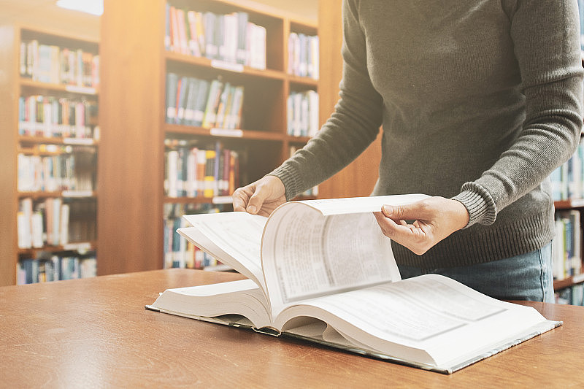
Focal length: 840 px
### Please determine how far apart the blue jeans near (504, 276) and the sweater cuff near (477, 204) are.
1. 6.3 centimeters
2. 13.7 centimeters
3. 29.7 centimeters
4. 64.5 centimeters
3. 29.7 centimeters

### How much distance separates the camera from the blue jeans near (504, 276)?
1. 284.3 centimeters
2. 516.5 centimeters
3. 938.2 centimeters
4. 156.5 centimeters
4. 156.5 centimeters

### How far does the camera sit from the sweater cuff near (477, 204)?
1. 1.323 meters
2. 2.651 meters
1. 1.323 meters

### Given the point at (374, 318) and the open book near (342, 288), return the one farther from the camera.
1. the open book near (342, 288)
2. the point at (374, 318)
1. the open book near (342, 288)

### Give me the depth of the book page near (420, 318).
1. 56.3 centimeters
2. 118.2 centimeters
2. 118.2 centimeters

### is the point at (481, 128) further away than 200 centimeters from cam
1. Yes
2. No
2. No

